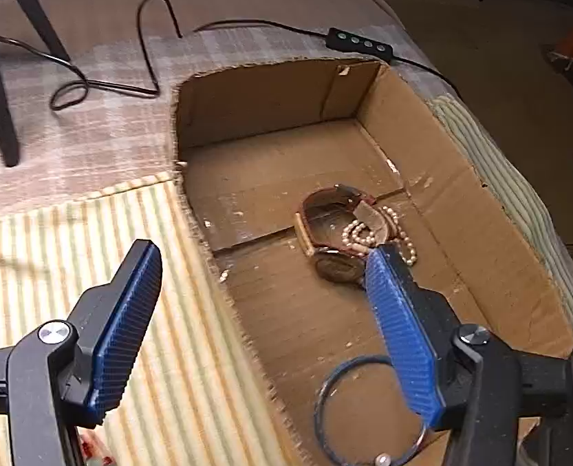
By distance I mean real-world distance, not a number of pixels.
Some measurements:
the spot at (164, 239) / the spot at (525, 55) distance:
152.9cm
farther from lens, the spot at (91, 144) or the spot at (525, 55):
the spot at (525, 55)
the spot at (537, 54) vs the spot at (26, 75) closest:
the spot at (26, 75)
